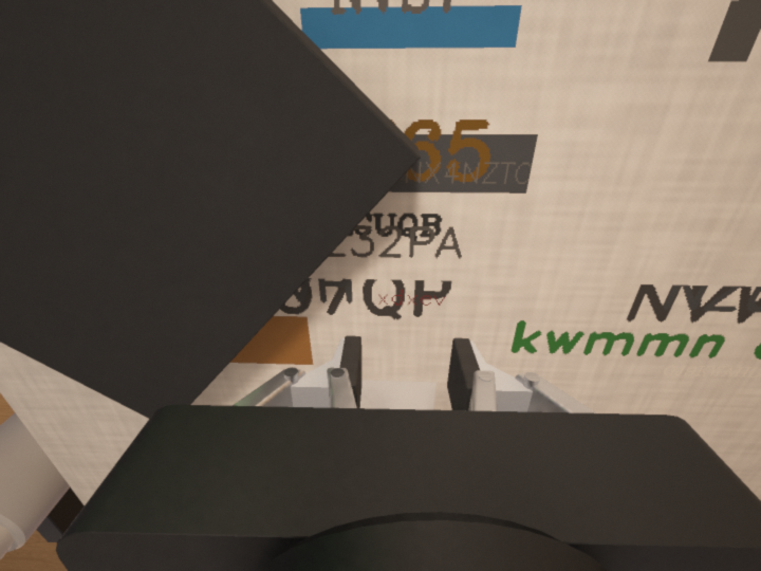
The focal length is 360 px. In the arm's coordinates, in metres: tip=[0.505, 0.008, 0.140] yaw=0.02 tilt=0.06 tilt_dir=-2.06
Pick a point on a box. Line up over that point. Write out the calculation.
Box: at (171, 184)
Where the gripper would land: (403, 286)
Offset right in the image ~ -0.098 m
Offset up in the image ~ 0.059 m
Image right, in the arm's axes = (cos(yaw), sin(yaw)) = (cos(0.02), sin(0.02)) = (1.000, 0.020)
Image up, in the arm's axes = (-sin(yaw), cos(yaw)) = (-0.020, 1.000)
Move = offset right * image right + offset up * image up = -0.098 * (1.000, 0.020) + 0.059 * (-0.020, 1.000) = (-0.099, 0.057) m
New position = tip + move = (0.505, 0.008) + (-0.099, 0.057) = (0.406, 0.065) m
Distance to move = sqrt((-0.099)**2 + 0.057**2) = 0.114 m
Lined up already (within 0.02 m)? 0.114 >= 0.02, so no
